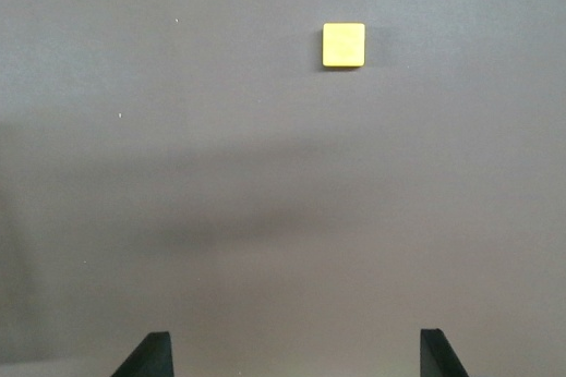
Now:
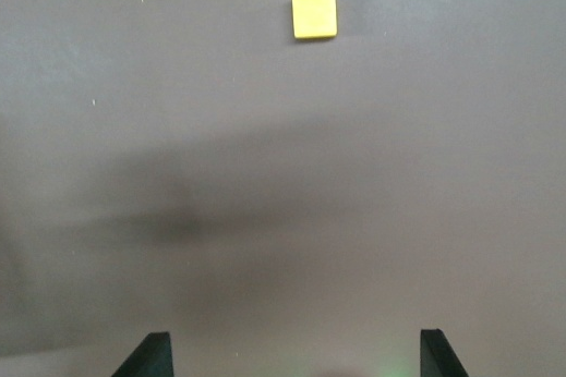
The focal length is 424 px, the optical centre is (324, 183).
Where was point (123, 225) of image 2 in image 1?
[138, 236]
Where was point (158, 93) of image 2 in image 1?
[184, 110]
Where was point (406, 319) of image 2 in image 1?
[407, 344]
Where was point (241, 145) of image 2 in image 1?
[261, 165]
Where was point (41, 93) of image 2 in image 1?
[70, 103]
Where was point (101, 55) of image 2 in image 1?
[132, 70]
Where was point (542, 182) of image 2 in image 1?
[552, 217]
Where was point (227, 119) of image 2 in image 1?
[249, 139]
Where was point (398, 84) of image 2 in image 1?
[418, 115]
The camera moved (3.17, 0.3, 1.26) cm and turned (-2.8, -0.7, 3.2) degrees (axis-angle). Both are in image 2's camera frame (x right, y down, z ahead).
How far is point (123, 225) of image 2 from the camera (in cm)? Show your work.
In image 1: (138, 236)
Lens distortion: small
Corrected for the turn = (138, 236) rotated by (2.8, 0.7, -3.2) degrees = (148, 225)
Parallax in x = 148 − 123 = 25 px
Pixels from centre = 148 − 324 = -176 px
Depth = (focal length × move right − pixels from centre × move ahead) ÷ parallax = (424 × 3.17 − (-176) × 1.26) ÷ 25 = (1344.08 − (-221.76)) ÷ 25 = 1565.84 ÷ 25 = 62.6 cm
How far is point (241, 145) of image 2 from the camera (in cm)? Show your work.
In image 1: (261, 165)
Lens distortion: small
Corrected for the turn = (261, 165) rotated by (2.8, 0.7, -3.2) degrees = (265, 148)
Parallax in x = 265 − 241 = 24 px
Pixels from centre = 265 − 324 = -59 px
Depth = (focal length × move right − pixels from centre × move ahead) ÷ parallax = (424 × 3.17 − (-59) × 1.26) ÷ 24 = (1344.08 − (-74.34)) ÷ 24 = 1418.42 ÷ 24 = 59.1 cm
